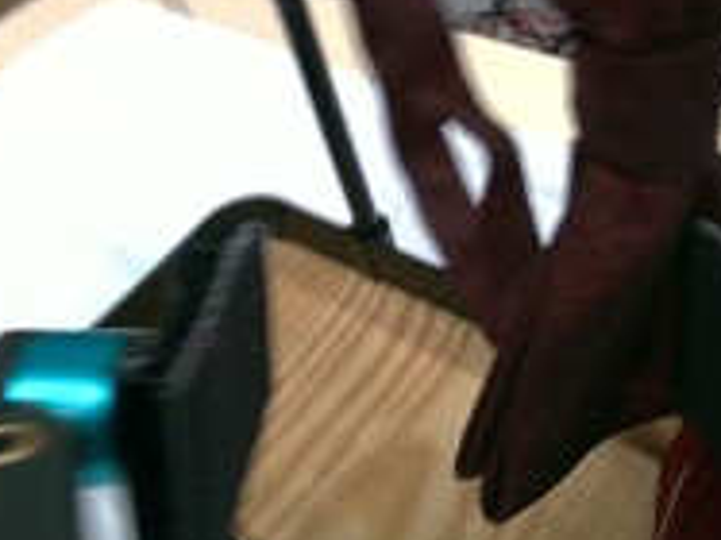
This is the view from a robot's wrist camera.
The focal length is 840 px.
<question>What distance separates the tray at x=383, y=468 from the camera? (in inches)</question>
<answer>Relative to the camera, the tray at x=383, y=468 sits at a depth of 9.0 inches.</answer>
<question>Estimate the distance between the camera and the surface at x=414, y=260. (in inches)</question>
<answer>The surface at x=414, y=260 sits 10.0 inches from the camera.</answer>
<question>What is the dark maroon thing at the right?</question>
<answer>It looks like a gloved hand.</answer>
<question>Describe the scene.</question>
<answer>A dark maroon shape like a gloved hand reaches down over a wood-grained surface with a dark, rounded rim. Black gripper parts and a shiny teal piece are at the lower left, and a thin black rod stands near the rim. Behind them are a bright white area and some tangled wires, and the picture is blurry.</answer>
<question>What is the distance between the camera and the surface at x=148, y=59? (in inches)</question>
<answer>Seen from the camera, the surface at x=148, y=59 lies at a depth of 16.3 inches.</answer>
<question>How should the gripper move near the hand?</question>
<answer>Slowly and gently, without pinching the fingers.</answer>
